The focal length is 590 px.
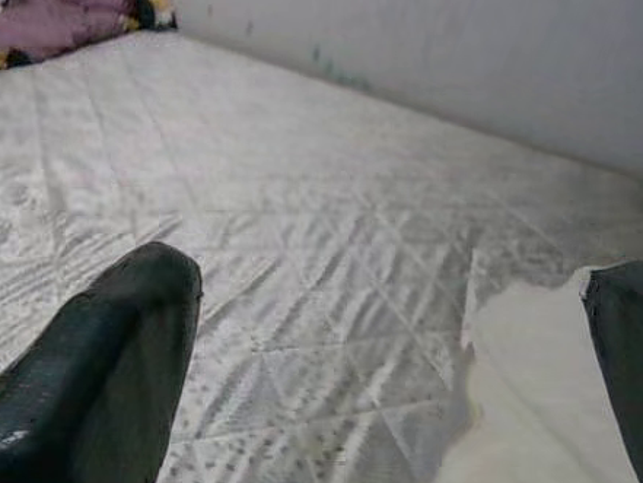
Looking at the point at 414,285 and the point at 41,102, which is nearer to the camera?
the point at 414,285

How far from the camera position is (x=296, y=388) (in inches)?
23.84

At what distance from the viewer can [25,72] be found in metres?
1.194

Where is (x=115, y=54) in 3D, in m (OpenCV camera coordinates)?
(-0.463, -0.421, 1.363)

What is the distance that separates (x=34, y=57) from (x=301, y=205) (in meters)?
0.709

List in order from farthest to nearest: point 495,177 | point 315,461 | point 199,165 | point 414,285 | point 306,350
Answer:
point 495,177
point 199,165
point 414,285
point 306,350
point 315,461

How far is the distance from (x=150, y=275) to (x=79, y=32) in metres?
1.447

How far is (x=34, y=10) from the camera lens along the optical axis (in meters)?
1.395

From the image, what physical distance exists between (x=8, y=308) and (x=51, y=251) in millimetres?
110

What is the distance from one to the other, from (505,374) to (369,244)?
38.2 centimetres

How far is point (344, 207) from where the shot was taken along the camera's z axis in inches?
37.12

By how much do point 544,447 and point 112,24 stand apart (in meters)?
1.396

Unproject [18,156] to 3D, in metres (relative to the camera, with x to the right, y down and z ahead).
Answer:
(-0.454, -0.126, 0.908)

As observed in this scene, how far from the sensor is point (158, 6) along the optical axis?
5.076ft

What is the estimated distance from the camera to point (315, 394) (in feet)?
1.982

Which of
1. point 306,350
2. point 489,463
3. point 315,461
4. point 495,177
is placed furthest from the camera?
point 495,177

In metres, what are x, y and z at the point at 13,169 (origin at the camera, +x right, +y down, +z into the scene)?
(-0.443, -0.103, 0.873)

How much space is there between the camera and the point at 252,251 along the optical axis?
2.615ft

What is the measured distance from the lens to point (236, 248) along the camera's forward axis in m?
0.797

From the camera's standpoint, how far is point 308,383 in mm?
616

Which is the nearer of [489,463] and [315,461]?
[489,463]

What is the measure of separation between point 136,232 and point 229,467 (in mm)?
378
